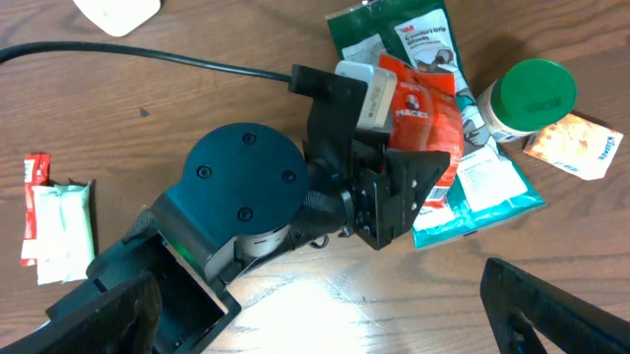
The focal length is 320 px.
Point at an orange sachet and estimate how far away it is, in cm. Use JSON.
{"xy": [573, 147], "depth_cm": 33.2}
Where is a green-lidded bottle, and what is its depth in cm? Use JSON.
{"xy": [527, 98], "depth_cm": 29.4}
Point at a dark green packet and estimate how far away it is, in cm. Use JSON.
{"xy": [394, 40], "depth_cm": 37.8}
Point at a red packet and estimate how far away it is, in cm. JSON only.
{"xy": [423, 109], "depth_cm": 30.3}
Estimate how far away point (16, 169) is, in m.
0.467
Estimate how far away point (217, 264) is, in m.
0.147
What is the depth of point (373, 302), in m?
0.378
